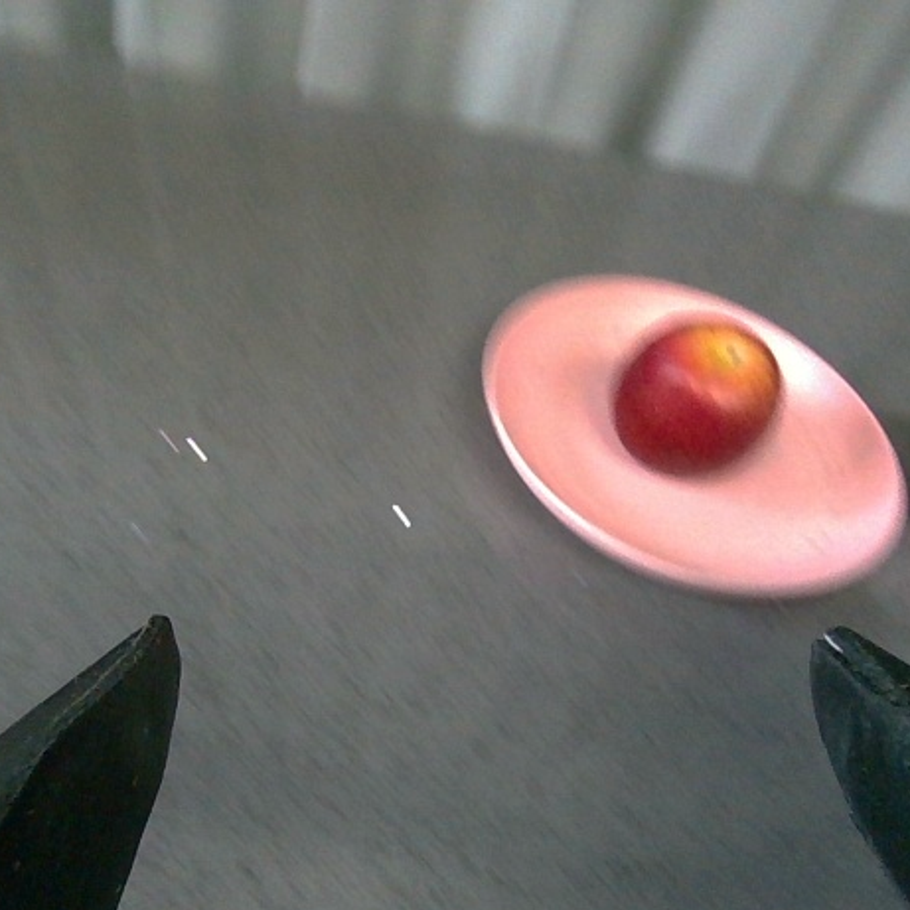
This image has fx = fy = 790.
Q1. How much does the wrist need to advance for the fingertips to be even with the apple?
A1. 261 mm

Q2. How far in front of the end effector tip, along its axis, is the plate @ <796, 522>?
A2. 258 mm

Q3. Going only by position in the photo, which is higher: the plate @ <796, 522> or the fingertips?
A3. the plate @ <796, 522>

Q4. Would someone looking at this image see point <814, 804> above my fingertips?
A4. no

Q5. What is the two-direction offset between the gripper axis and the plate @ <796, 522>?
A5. 185 mm to the right and 146 mm down

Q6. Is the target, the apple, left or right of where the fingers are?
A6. right

